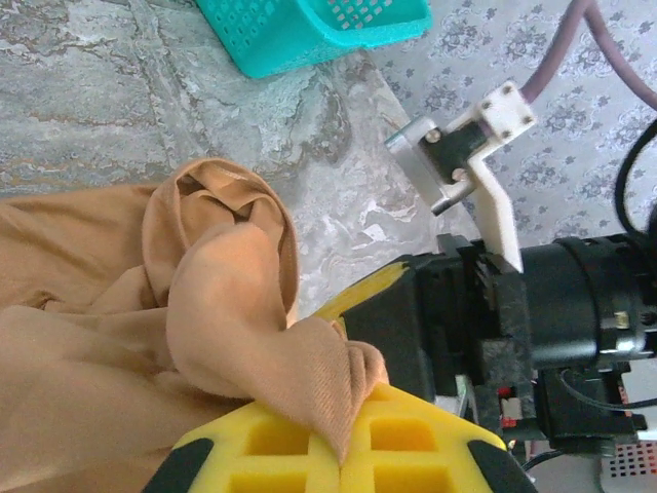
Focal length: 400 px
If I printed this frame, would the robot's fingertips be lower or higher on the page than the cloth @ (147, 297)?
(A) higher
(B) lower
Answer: B
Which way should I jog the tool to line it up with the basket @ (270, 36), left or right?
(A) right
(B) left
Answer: B
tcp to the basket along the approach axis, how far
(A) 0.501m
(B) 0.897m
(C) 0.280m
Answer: C
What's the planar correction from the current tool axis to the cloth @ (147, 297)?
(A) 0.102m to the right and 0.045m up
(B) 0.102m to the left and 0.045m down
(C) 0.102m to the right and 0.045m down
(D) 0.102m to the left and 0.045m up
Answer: B
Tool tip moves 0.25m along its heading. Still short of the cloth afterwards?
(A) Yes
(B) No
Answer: B
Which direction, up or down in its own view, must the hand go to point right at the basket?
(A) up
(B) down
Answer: A
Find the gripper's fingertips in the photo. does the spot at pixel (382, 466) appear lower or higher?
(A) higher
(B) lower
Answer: B
